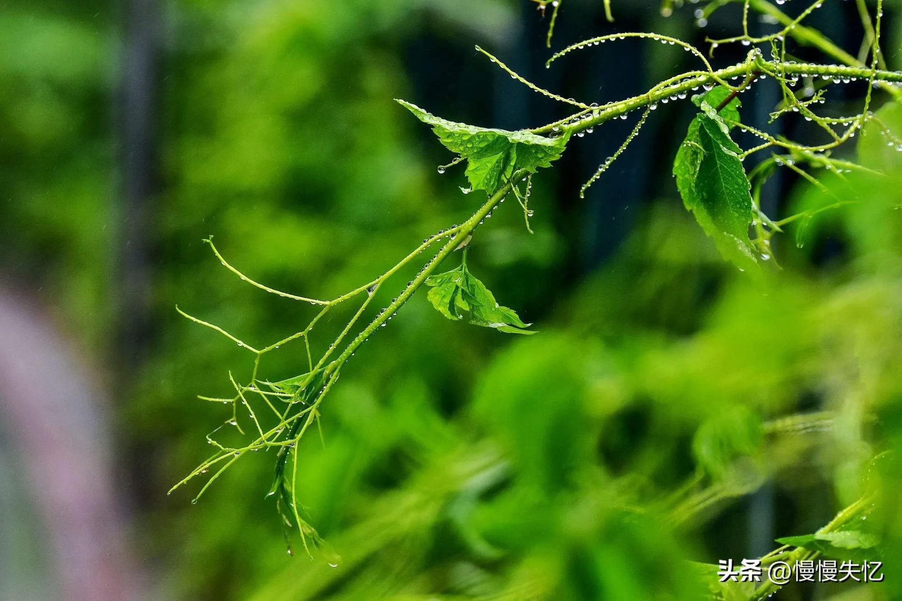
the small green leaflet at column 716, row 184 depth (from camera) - 294 millimetres.
